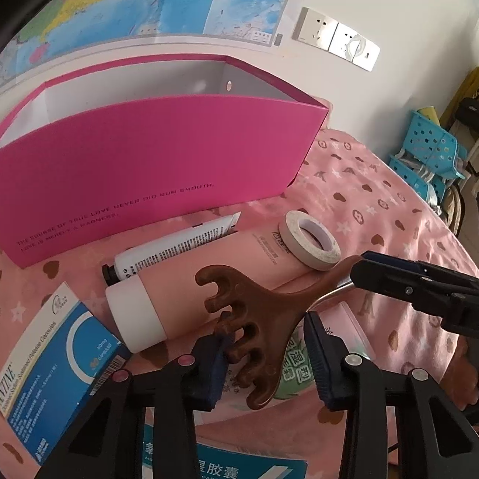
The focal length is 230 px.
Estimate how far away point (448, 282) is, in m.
0.147
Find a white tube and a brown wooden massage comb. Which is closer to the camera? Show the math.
White tube: at (173, 250), depth ≈ 13.5 cm
Brown wooden massage comb: at (265, 306), depth ≈ 10.6 cm
Depths: 10.6 < 13.5
Closer to the camera: brown wooden massage comb
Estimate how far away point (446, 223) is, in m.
0.854
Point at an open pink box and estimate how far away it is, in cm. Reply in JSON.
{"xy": [151, 154], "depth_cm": 11.9}
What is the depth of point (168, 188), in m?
0.151
